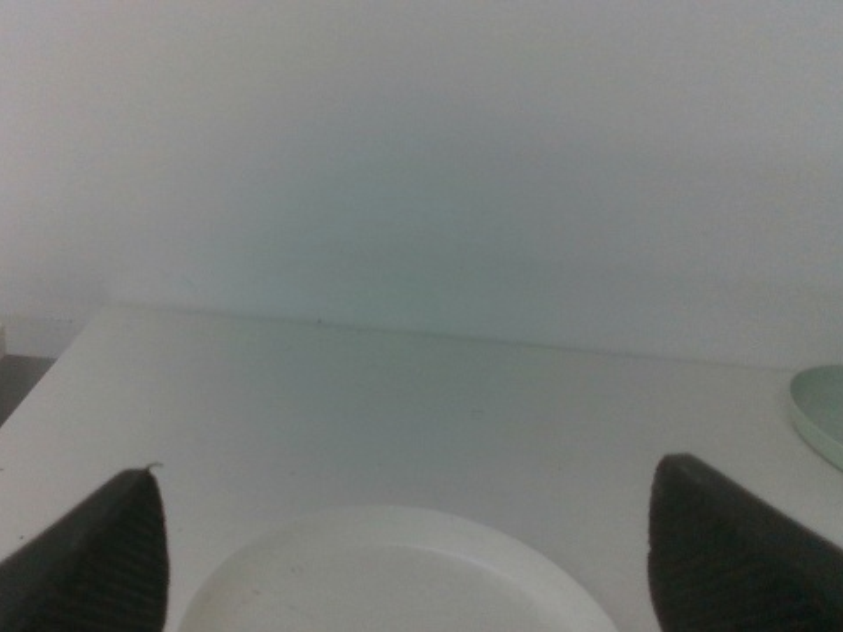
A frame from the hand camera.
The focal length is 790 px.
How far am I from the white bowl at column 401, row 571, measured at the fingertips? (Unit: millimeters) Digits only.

293

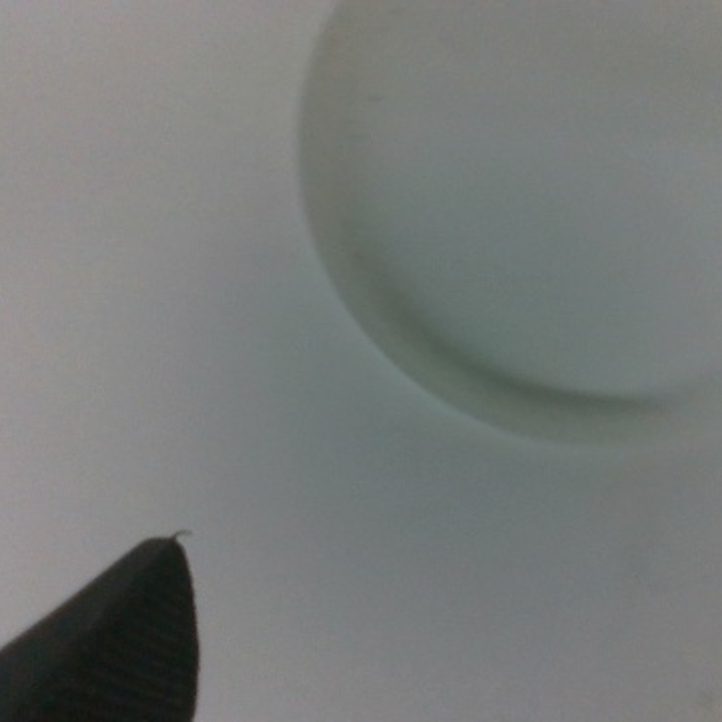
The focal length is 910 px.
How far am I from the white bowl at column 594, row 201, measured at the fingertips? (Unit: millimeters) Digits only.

208

